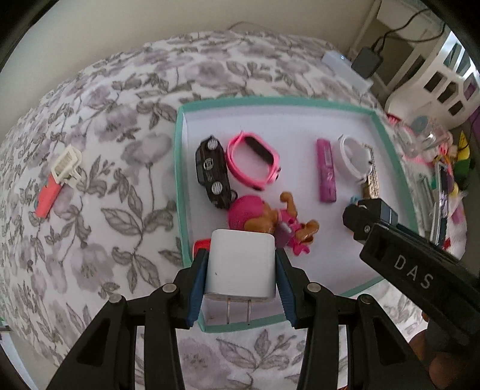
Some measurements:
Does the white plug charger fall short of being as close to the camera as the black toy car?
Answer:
no
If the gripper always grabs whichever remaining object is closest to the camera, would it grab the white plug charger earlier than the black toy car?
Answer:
yes
